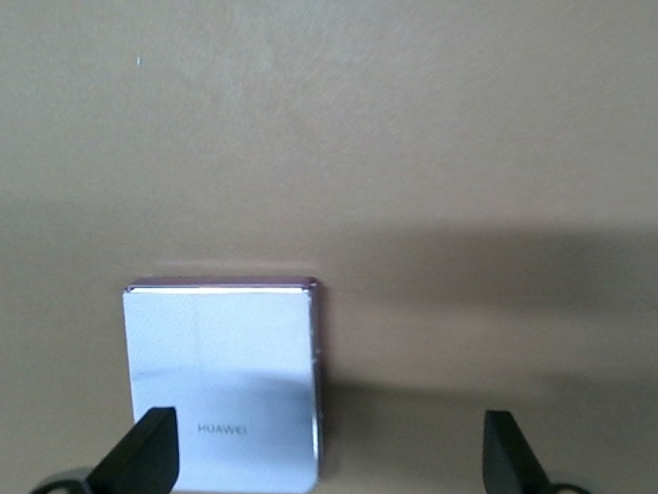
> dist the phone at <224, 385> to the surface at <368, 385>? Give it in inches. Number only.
2.2
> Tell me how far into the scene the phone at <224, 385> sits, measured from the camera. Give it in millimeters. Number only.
206
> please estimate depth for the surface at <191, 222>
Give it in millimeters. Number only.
216
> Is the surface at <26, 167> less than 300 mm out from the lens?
Yes.
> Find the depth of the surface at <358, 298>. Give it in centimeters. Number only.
20.7
